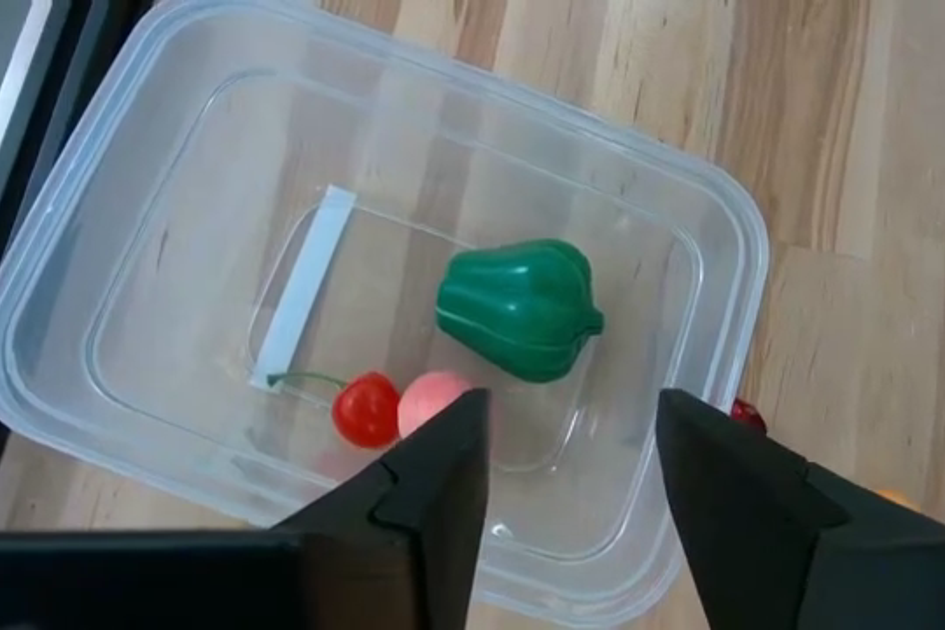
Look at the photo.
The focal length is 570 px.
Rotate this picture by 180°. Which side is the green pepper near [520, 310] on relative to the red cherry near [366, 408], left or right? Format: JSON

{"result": "left"}

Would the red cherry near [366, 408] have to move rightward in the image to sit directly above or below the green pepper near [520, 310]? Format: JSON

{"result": "yes"}

